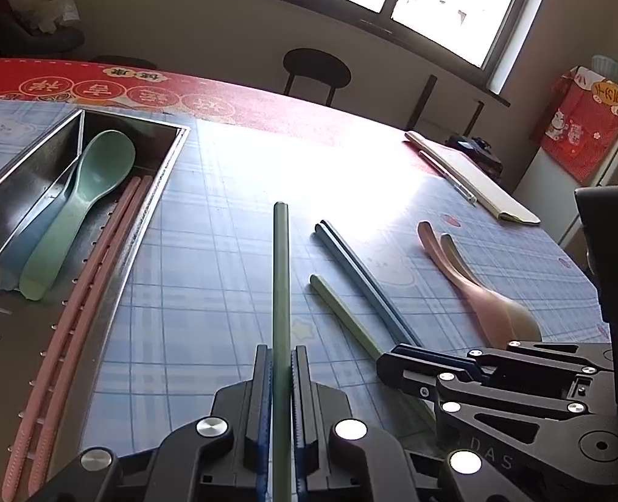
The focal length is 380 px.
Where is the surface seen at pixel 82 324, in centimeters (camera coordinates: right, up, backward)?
(-10.3, -3.3, -14.7)

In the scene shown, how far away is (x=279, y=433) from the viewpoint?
0.342 ft

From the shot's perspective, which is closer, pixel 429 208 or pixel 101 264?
pixel 101 264

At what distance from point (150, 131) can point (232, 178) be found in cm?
8.3

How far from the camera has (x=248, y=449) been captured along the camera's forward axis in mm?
74

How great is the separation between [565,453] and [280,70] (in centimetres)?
137.3

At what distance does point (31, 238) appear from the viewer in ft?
0.50

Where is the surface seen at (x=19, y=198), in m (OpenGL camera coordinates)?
(-0.168, 0.032, -0.170)

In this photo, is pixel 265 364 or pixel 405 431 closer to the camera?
pixel 265 364

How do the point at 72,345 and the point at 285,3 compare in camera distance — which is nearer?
the point at 72,345

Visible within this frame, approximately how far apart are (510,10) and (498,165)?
937 millimetres

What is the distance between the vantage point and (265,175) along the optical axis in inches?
13.35

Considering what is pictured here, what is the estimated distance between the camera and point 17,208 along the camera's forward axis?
0.17m

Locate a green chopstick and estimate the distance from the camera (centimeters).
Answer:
[281,281], 15.3 centimeters

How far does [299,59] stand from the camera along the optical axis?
46.40 inches

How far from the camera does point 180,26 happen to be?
3.369 feet

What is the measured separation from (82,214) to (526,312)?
0.34 metres

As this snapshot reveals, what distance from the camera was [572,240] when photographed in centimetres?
149.9
